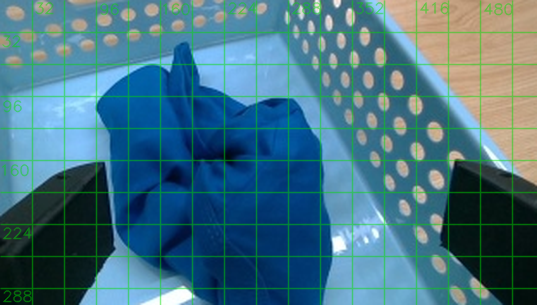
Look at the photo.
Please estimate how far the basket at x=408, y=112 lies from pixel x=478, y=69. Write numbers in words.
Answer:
fifteen centimetres
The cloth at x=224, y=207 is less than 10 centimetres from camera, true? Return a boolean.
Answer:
false
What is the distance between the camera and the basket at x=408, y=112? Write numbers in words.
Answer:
seventeen centimetres
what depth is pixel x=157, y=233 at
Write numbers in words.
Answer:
sixteen centimetres
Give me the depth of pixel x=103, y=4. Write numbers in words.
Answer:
twenty-one centimetres
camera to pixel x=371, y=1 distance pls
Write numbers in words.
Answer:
eighteen centimetres
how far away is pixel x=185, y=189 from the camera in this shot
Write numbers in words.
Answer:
sixteen centimetres
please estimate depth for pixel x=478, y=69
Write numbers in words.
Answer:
twenty-nine centimetres
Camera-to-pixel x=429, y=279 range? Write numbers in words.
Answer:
nineteen centimetres
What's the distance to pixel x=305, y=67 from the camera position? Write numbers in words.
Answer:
twenty-five centimetres
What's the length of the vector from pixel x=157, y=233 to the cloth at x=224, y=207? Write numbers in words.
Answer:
five centimetres
